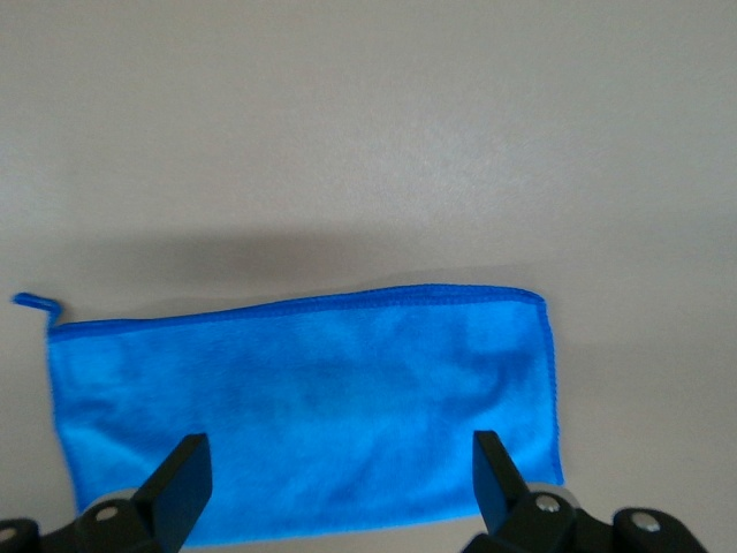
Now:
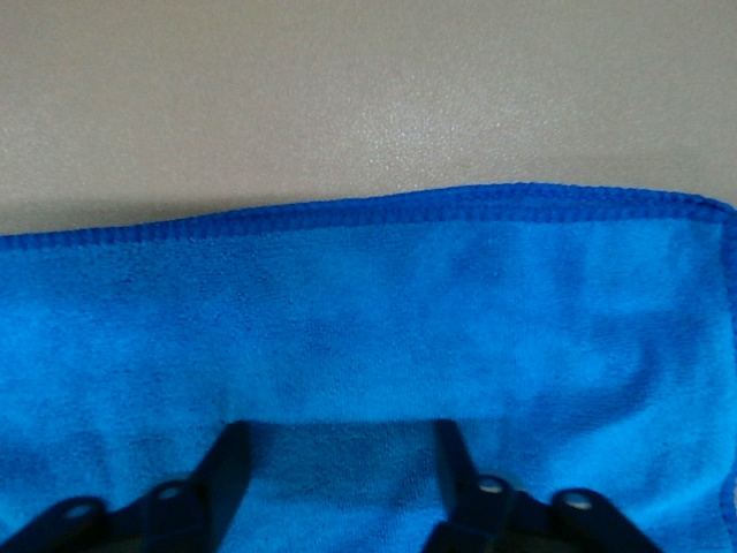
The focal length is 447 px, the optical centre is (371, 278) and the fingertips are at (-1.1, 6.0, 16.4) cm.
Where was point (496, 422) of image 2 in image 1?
[424, 413]
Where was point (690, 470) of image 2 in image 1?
[527, 437]
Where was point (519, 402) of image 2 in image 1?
[436, 402]
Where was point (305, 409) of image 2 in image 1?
[318, 408]
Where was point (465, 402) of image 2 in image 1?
[406, 403]
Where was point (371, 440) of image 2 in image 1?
[353, 425]
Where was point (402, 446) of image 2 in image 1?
[371, 428]
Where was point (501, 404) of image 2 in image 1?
[426, 404]
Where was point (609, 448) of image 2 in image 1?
[483, 426]
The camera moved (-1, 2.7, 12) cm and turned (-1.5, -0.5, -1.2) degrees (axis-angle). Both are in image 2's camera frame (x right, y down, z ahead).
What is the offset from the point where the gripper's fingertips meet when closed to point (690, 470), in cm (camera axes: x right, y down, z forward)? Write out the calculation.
Same point in image 1: (527, 437)
Lens distortion: small
Without the rotation = (527, 437) rotated by (1.5, 0.5, 1.2) degrees = (527, 428)
Parallax in x = 527 - 690 = -163 px
Pixels from centre = 527 - 371 = 156 px
Depth = (focal length × move right - pixels from centre × move ahead) / parallax = (447 × (-1) - 156 × 12) / (-163) = (-447 - 1872) / (-163) = -2319 / (-163) = 14.2 cm
Right of the camera ≈ 10.3 cm
Down from the camera ≈ 6.2 cm
Offset = (right, down, depth) - fingertips = (10.3, 6.2, 14.2) - (-1.1, 6.0, 16.4) = (11.4, 0.2, -2.2) cm
Would closing now pinch that exact spot? no
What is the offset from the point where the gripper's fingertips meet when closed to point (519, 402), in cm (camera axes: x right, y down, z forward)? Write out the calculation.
Same point in image 1: (436, 402)
Lens distortion: small
Without the rotation = (436, 402) rotated by (1.5, 0.5, 1.2) degrees = (437, 391)
Parallax in x = 437 - 519 = -82 px
Pixels from centre = 437 - 371 = 66 px
Depth = (focal length × move right - pixels from centre × move ahead) / parallax = (447 × (-1) - 66 × 12) / (-82) = (-447 - 792) / (-82) = -1239 / (-82) = 15.1 cm
Right of the camera = (x - centre x) × depth / focal length = (519 - 371) × 15.1 / 447 = 5.0 cm
Down from the camera = (y - centre y) × depth / focal length = (402 - 278) × 15.1 / 447 = 4.2 cm
Offset = (right, down, depth) - fingertips = (5.0, 4.2, 15.1) - (-1.1, 6.0, 16.4) = (6.1, -1.8, -1.3) cm
Would closing now pinch that exact spot? no
